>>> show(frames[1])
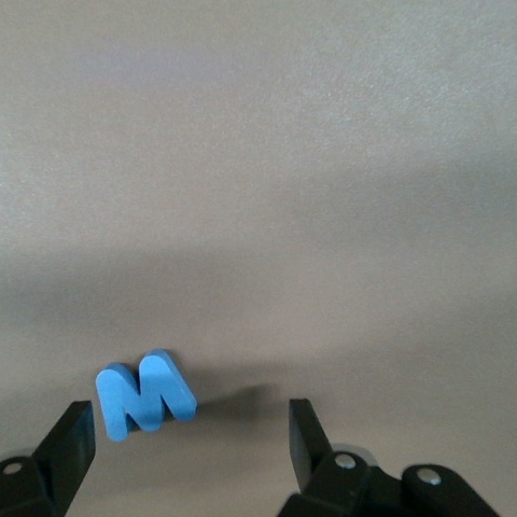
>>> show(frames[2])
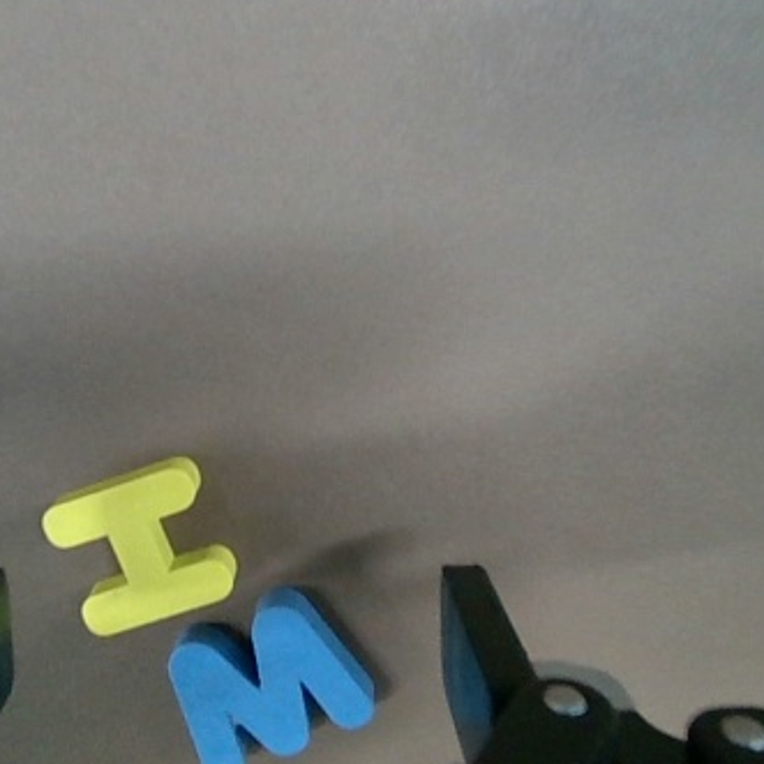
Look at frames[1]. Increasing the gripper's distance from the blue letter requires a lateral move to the right.
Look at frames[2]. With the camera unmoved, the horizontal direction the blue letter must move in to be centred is right.
